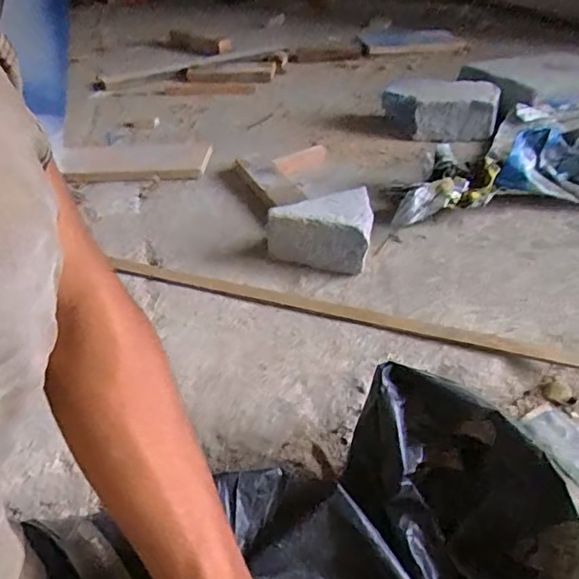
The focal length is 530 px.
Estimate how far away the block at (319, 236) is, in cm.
69.5
